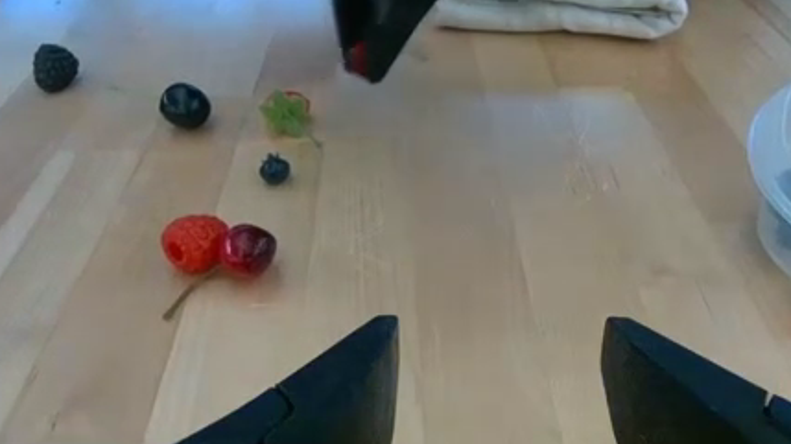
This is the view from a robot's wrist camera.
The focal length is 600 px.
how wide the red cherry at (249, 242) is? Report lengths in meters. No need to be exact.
I'd put it at 0.02 meters.
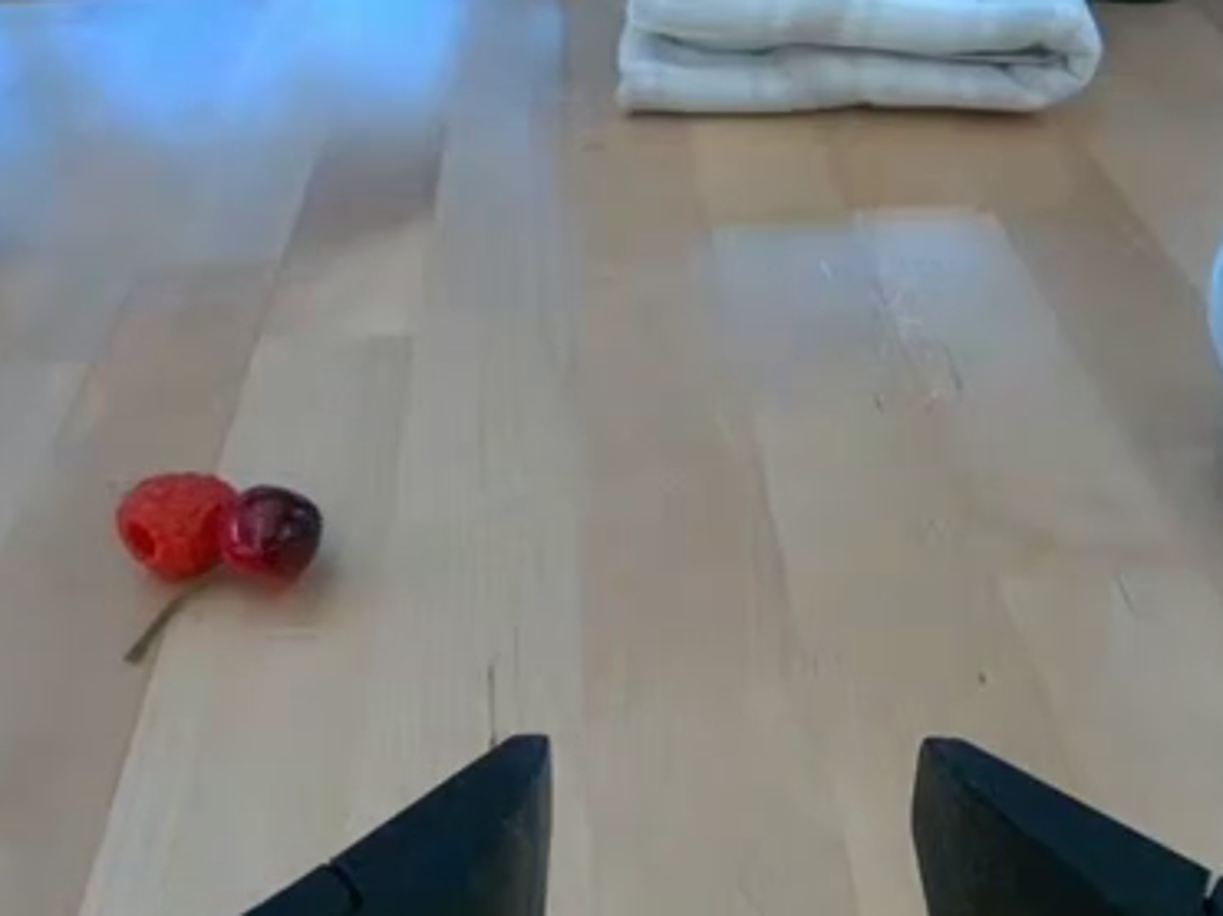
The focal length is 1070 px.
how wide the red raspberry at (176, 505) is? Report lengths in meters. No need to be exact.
I'd put it at 0.02 meters.
